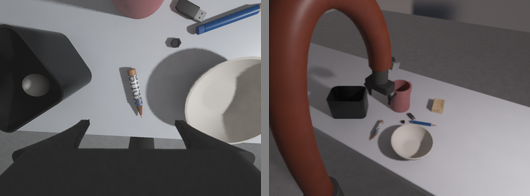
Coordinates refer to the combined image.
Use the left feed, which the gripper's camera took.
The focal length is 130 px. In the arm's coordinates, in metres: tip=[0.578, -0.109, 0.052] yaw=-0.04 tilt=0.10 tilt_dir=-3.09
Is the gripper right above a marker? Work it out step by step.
Marker: at (135, 90)
Spot straight below the gripper: (139, 80)
Gap right in the picture ≈ -0.005 m
Gap up in the picture ≈ -0.013 m
Picture right, in the arm's axes = (cos(yaw), sin(yaw)) = (cos(-0.04), sin(-0.04)) = (0.999, -0.040)
Picture up, in the arm's axes = (-sin(yaw), cos(yaw)) = (0.040, 0.999)
Move = gap right * picture right + gap up * picture up = -0.005 * (0.999, -0.040) + (-0.013) * (0.040, 0.999) = (-0.006, -0.013) m
Target = tip + move = (0.578, -0.109) + (-0.006, -0.013) = (0.572, -0.122) m
Distance to move = sqrt((-0.006)^2 + (-0.013)^2) = 0.014 m
Lined up (within 0.02 m)? 0.014 < 0.02, so yes
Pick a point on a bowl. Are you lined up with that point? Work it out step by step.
Bowl: at (227, 101)
Spot straight below the gripper: (139, 80)
Gap right in the picture ≈ 0.149 m
Gap up in the picture ≈ -0.031 m
Picture right, in the arm's axes = (cos(yaw), sin(yaw)) = (cos(-0.04), sin(-0.04)) = (0.999, -0.040)
Picture up, in the arm's axes = (-sin(yaw), cos(yaw)) = (0.040, 0.999)
Move = gap right * picture right + gap up * picture up = 0.149 * (0.999, -0.040) + (-0.031) * (0.040, 0.999) = (0.148, -0.037) m
Target = tip + move = (0.578, -0.109) + (0.148, -0.037) = (0.726, -0.146) m
Distance to move = sqrt(0.148^2 + (-0.037)^2) = 0.153 m
Lined up (within 0.02 m)? 0.153 >= 0.02, so no
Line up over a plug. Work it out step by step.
Plug: at (190, 10)
Spot straight below the gripper: (139, 80)
Gap right in the picture ≈ 0.066 m
Gap up in the picture ≈ 0.100 m
Picture right, in the arm's axes = (cos(yaw), sin(yaw)) = (cos(-0.04), sin(-0.04)) = (0.999, -0.040)
Picture up, in the arm's axes = (-sin(yaw), cos(yaw)) = (0.040, 0.999)
Move = gap right * picture right + gap up * picture up = 0.066 * (0.999, -0.040) + 0.100 * (0.040, 0.999) = (0.070, 0.097) m
Target = tip + move = (0.578, -0.109) + (0.070, 0.097) = (0.648, -0.012) m
Distance to move = sqrt(0.070^2 + 0.097^2) = 0.120 m
Lined up before the move (within 0.02 m)? 0.120 >= 0.02, so no
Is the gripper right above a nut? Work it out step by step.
Nut: at (177, 45)
Spot straight below the gripper: (139, 80)
Gap right in the picture ≈ 0.056 m
Gap up in the picture ≈ 0.057 m
Picture right, in the arm's axes = (cos(yaw), sin(yaw)) = (cos(-0.04), sin(-0.04)) = (0.999, -0.040)
Picture up, in the arm's axes = (-sin(yaw), cos(yaw)) = (0.040, 0.999)
Move = gap right * picture right + gap up * picture up = 0.056 * (0.999, -0.040) + 0.057 * (0.040, 0.999) = (0.058, 0.055) m
Target = tip + move = (0.578, -0.109) + (0.058, 0.055) = (0.636, -0.054) m
Distance to move = sqrt(0.058^2 + 0.055^2) = 0.080 m
Lined up (within 0.02 m)? 0.080 >= 0.02, so no
